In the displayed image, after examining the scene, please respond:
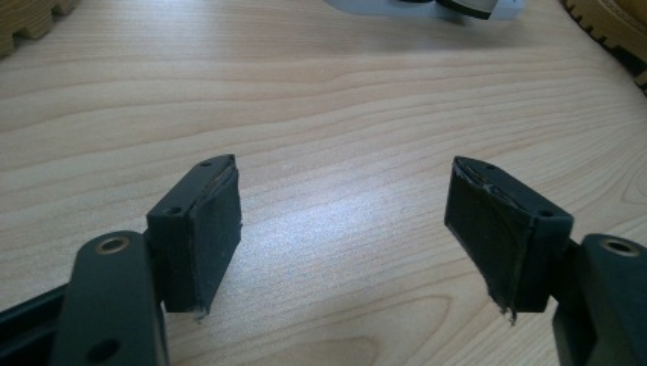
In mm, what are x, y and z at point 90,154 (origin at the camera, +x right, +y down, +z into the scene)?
(-82, -10, 115)

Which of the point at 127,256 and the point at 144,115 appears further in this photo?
the point at 144,115

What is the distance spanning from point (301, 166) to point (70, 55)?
10.3 cm

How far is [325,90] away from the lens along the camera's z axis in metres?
0.18

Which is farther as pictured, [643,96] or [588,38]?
[588,38]

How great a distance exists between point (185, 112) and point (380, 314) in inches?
4.43

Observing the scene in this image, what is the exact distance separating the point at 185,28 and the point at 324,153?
0.307 ft

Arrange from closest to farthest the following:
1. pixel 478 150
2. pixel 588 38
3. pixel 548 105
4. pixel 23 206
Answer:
1. pixel 23 206
2. pixel 478 150
3. pixel 548 105
4. pixel 588 38

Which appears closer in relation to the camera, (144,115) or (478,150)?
(144,115)

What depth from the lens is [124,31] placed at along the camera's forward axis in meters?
0.15

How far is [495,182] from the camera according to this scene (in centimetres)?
8.4

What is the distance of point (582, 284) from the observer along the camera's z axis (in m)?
0.06

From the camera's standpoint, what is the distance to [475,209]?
0.288 ft

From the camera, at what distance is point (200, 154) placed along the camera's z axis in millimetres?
131

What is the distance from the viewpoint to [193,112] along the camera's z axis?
13.9 cm

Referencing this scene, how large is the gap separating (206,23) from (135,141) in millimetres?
82

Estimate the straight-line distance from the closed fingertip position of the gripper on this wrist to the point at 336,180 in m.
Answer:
0.04

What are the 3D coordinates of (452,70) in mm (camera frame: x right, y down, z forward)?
(92, -80, 234)

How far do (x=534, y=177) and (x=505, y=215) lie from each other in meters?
0.15

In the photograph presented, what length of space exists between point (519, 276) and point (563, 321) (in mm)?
11

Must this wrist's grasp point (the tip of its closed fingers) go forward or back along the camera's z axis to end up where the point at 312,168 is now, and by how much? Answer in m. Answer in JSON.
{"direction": "forward", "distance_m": 0.035}

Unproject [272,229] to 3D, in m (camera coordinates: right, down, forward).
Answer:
(-0.019, 0.018, 0.125)

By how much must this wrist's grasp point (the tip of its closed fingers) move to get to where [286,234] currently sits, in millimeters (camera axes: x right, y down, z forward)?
(-24, 18, 15)

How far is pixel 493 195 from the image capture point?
3.17 inches

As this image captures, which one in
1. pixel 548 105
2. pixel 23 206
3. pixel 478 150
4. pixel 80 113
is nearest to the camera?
pixel 23 206

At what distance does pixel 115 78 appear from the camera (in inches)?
5.28

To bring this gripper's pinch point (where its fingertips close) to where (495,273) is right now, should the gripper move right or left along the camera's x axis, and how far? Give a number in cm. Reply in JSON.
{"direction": "right", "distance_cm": 3.2}
